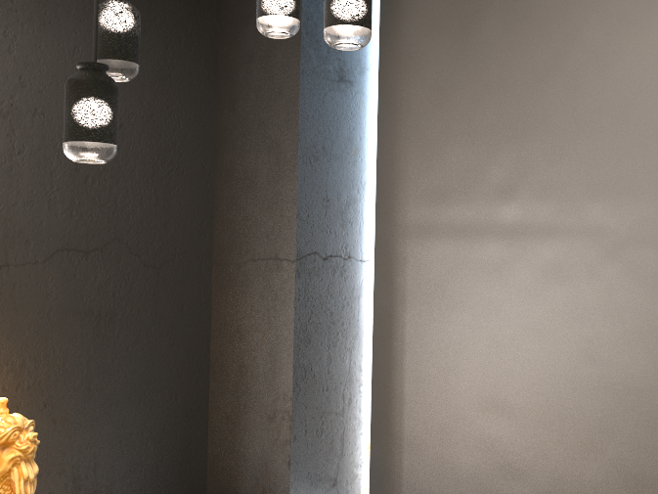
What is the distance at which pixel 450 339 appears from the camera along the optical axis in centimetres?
362

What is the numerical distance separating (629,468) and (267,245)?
1.80 metres

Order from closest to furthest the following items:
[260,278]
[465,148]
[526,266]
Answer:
[526,266], [465,148], [260,278]

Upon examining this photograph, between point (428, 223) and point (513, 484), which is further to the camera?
point (428, 223)

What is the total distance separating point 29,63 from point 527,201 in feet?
7.11

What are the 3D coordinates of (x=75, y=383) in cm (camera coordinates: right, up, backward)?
(-112, -60, -387)

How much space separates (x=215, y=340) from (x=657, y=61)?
7.92 ft

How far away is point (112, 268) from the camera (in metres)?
3.97

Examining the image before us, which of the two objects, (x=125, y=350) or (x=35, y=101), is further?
(x=125, y=350)

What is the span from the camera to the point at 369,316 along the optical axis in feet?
13.2

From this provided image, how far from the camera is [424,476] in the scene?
3.73m

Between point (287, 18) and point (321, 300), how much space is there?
72.2 feet

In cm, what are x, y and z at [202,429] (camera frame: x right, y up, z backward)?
(-62, -89, -427)

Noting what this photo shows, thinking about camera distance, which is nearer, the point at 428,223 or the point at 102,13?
the point at 102,13

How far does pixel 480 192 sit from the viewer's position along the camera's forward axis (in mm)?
3507

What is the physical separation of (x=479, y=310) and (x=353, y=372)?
0.76 metres

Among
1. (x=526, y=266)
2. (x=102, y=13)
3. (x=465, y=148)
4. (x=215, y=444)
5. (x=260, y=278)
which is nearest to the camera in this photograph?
(x=102, y=13)

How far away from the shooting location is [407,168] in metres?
3.84

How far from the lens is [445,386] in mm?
3641

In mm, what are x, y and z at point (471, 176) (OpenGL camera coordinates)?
(589, 290, -3545)

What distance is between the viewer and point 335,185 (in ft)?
12.8

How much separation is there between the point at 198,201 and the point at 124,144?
464mm

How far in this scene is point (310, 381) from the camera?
150 inches
